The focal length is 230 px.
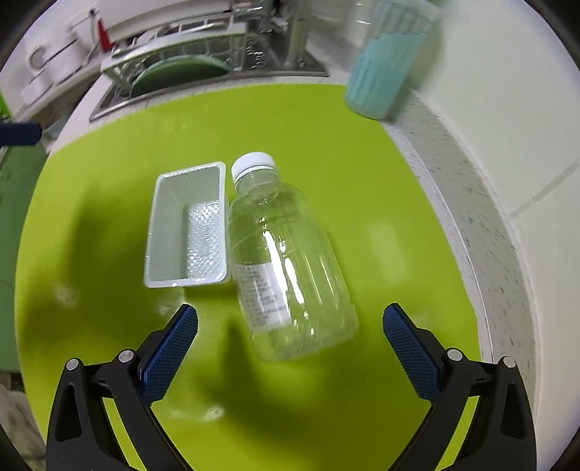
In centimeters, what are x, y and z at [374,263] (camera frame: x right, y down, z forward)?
(6.7, 2.2, 16.9)

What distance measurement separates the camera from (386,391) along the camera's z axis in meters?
0.13

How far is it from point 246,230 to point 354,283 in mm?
90

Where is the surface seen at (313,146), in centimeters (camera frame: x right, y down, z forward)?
(2.4, -9.0, 21.4)

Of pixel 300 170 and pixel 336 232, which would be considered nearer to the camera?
pixel 336 232

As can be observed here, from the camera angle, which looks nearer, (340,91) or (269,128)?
(269,128)

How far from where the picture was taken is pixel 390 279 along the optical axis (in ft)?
0.54

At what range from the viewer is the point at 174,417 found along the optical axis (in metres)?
0.10

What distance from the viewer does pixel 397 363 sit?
13.7 centimetres

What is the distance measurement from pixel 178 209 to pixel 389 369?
200mm

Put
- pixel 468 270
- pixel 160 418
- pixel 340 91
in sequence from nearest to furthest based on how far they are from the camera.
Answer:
pixel 160 418 → pixel 468 270 → pixel 340 91

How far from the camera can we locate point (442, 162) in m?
0.20

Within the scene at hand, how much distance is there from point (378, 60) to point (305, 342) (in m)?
0.27

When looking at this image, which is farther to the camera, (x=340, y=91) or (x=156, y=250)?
(x=340, y=91)

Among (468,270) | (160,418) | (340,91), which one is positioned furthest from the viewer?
(340,91)

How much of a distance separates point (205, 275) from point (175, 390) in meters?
0.09

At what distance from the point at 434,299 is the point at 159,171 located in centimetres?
27.5

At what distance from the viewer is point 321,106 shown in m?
0.25

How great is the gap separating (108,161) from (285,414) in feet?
0.97

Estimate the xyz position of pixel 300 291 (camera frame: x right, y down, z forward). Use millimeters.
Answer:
(5, 26, 104)

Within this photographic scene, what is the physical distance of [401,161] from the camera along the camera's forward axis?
22.4cm

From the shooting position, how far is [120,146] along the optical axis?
0.638ft

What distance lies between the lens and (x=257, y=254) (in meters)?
0.12
